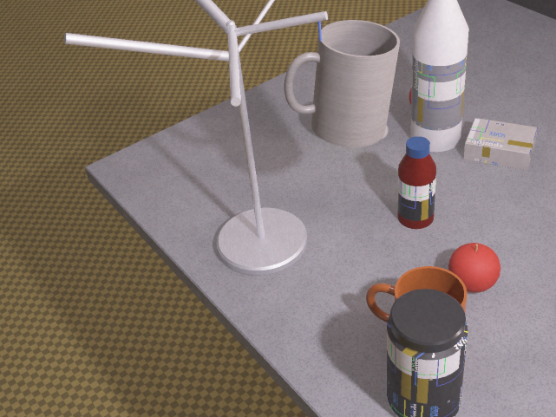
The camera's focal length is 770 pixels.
Prompt: the depth at the mug near (349, 82)? (Unit: cm) Roughly is fine. Format: JSON
Response: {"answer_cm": 82}

Prompt: Depth of the box near (500, 143) from the viewer? (Unit: cm) Roughly is fine. Format: JSON
Response: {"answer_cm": 112}

Prompt: Find the depth of the bottle near (440, 59). (Unit: cm) Roughly is fine. Format: JSON
Response: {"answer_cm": 107}

Prompt: Check which of point (276, 208) and point (379, 347) is farther from the camera. Format: JSON
Response: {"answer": "point (276, 208)"}

